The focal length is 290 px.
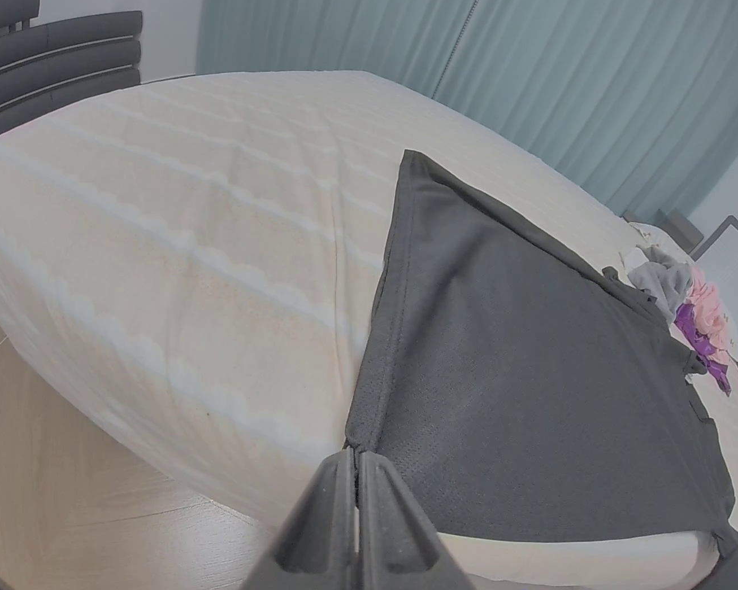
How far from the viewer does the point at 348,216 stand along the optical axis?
0.871 ft

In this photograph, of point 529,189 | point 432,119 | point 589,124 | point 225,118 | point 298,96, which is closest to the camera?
point 225,118

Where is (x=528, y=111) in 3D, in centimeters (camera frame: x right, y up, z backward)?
(83.8, 96.4, -129.3)

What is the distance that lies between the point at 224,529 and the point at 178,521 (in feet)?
0.253

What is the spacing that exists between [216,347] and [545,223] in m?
0.552

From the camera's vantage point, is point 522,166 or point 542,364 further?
point 522,166

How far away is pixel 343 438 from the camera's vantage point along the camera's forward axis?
141mm

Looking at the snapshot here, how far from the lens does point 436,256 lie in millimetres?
258

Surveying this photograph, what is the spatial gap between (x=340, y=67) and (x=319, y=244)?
175.5 centimetres

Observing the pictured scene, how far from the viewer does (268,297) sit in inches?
6.99

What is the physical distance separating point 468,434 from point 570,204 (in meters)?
0.859

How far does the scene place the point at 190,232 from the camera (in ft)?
0.609

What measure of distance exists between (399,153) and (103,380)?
45.6 centimetres

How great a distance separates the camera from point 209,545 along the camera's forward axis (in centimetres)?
33.4

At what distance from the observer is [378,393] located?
0.149m

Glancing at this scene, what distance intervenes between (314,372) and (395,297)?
81 mm

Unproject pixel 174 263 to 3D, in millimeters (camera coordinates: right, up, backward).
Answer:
(-124, 21, -166)

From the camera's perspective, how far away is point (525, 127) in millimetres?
1349

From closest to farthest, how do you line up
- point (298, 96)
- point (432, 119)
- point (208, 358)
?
1. point (208, 358)
2. point (298, 96)
3. point (432, 119)

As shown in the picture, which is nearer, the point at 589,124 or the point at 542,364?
the point at 542,364

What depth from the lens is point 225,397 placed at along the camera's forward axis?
136 mm

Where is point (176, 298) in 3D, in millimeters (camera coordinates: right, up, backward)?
(-113, -1, -154)

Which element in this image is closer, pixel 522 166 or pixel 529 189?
pixel 529 189
